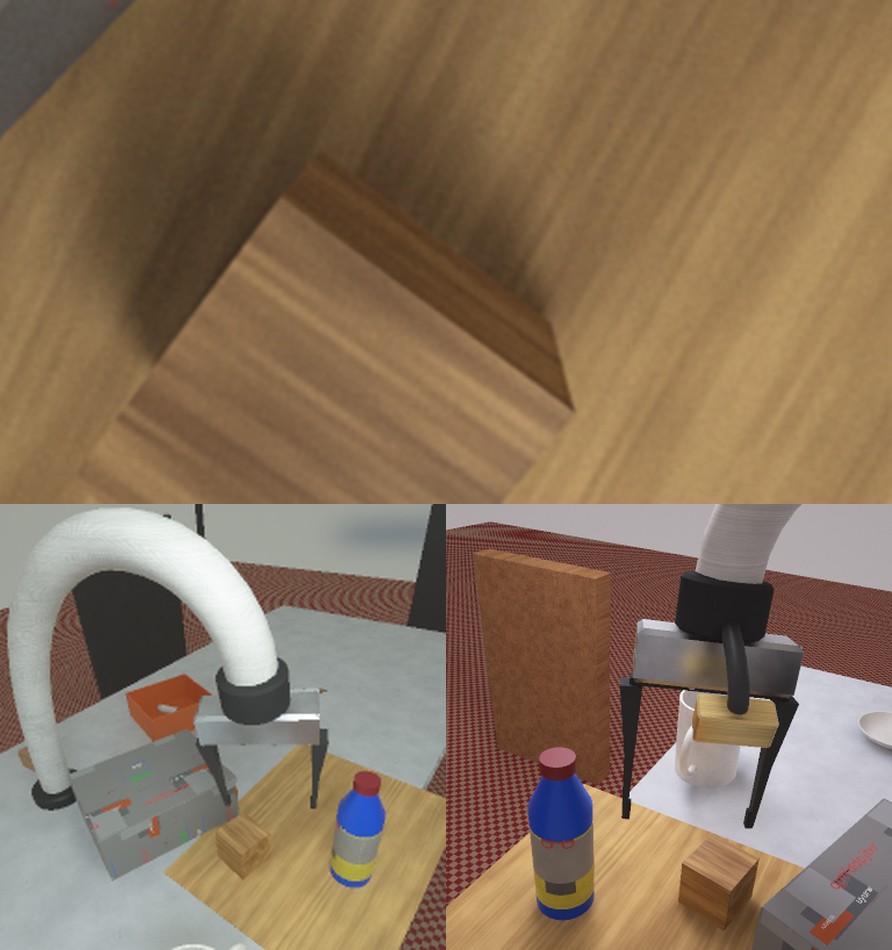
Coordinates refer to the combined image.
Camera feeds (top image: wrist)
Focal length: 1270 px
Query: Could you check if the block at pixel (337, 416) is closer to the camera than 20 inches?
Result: yes
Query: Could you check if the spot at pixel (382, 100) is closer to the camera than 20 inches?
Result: yes
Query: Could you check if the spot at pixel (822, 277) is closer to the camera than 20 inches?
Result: yes
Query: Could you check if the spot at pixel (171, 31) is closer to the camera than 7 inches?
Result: no
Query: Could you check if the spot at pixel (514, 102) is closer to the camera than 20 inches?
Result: yes
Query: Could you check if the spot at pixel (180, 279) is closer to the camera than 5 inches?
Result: no
